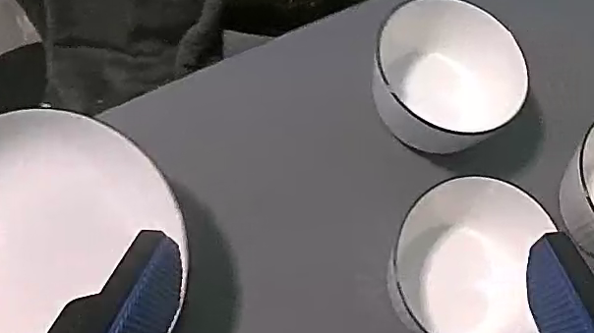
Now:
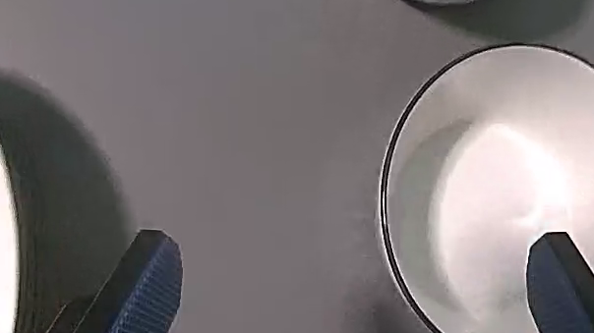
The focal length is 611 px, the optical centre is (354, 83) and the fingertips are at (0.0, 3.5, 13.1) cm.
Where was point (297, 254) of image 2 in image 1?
[340, 299]
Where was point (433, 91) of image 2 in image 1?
[421, 204]
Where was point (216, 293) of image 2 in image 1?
[275, 324]
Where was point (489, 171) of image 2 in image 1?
[461, 256]
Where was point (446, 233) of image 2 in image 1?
[434, 291]
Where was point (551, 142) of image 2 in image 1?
[501, 241]
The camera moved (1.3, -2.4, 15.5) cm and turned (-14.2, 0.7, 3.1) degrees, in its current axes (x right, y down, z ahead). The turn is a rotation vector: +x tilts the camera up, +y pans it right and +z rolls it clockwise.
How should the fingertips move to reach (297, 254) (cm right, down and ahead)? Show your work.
Same point in image 1: (340, 299)
Lens distortion: too large to triangulate
Depth ≈ 22.5 cm
Right of the camera ≈ -2.2 cm
Down from the camera ≈ 6.5 cm
From the fingertips = (right, down, depth) - fingertips = (-2.2, 6.5, 22.5) - (0.0, 3.5, 13.1) = (-2.2, 3.0, 9.4) cm
If I closed now, would that point be between the fingertips? no
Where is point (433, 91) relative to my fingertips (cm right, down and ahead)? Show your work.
Same point in image 1: (421, 204)
Lens distortion: too large to triangulate
Depth ≈ 20.3 cm
Right of the camera = (x - centre x) * depth / focal length = (433 - 354) * 20.3 / 611 = 2.6 cm
Down from the camera = (y - centre y) * depth / focal length = (91 - 83) * 20.3 / 611 = 0.3 cm
From the fingertips = (right, down, depth) - fingertips = (2.6, 0.3, 20.3) - (0.0, 3.5, 13.1) = (2.6, -3.2, 7.2) cm
If I closed now, would that point be between the fingertips? no
